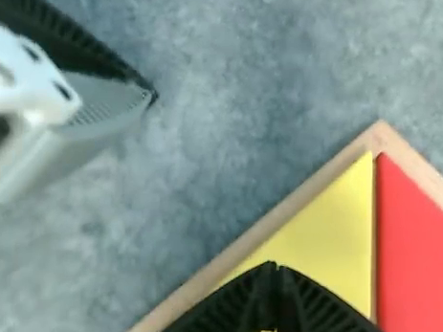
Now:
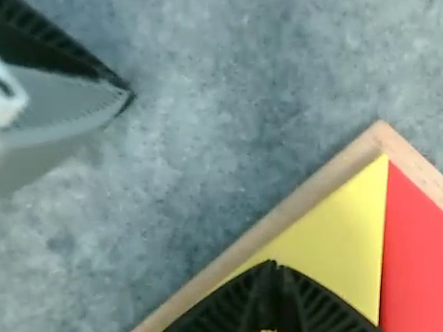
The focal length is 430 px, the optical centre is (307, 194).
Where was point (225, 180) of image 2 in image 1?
[238, 173]
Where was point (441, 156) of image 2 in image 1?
[435, 154]
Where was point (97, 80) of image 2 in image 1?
[125, 82]
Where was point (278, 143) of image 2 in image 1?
[285, 139]
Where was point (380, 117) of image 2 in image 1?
[380, 117]
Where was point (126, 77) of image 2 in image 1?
[148, 79]
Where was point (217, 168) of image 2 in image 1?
[230, 162]
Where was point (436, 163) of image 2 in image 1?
[431, 160]
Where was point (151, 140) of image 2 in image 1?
[170, 135]
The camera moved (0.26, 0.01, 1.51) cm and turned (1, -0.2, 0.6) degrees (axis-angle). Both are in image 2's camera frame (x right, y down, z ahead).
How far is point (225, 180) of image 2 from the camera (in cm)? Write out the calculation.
Same point in image 1: (238, 173)
Lens distortion: small
Corrected for the turn = (238, 173) rotated by (-1, 0.2, -0.6) degrees = (239, 181)
Parallax in x = 239 - 225 = 14 px
Pixels from centre = 239 - 307 = -68 px
Depth = (focal length * move right - pixels from centre * move ahead) / parallax = (430 * 0.26 - (-68) * 1.51) / 14 = (111.8 - (-102.68)) / 14 = 214.48 / 14 = 15.3 cm
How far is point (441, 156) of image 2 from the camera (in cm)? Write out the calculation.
Same point in image 1: (435, 154)
Lens distortion: small
Corrected for the turn = (435, 154) rotated by (-1, 0.2, -0.6) degrees = (436, 160)
Parallax in x = 436 - 441 = -5 px, too small to triangulate
Depth by eye: about 15.6 cm
